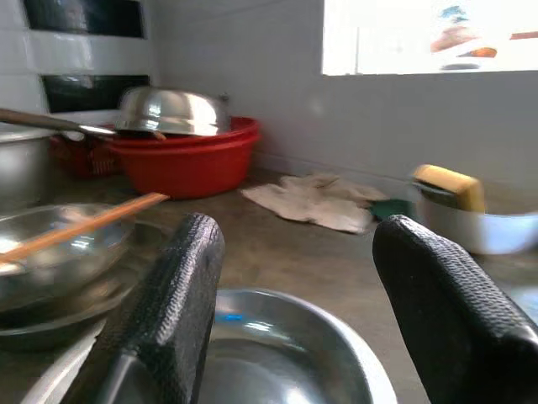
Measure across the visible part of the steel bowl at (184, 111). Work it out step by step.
Actual size ≈ 17.6 cm
Edge pixels: (121, 111), (224, 111)
Apparent size = 224 - 121 = 103 px
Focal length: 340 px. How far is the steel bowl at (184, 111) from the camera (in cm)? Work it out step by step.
Depth = focal length × actual size / apparent size = 340 × 17.6 / 103 = 58.1 cm
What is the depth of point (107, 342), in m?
0.057
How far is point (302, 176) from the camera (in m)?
0.671
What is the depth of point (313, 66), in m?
0.613
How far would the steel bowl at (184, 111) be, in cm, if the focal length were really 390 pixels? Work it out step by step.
Depth = focal length × actual size / apparent size = 390 × 17.6 / 103 = 66.6 cm
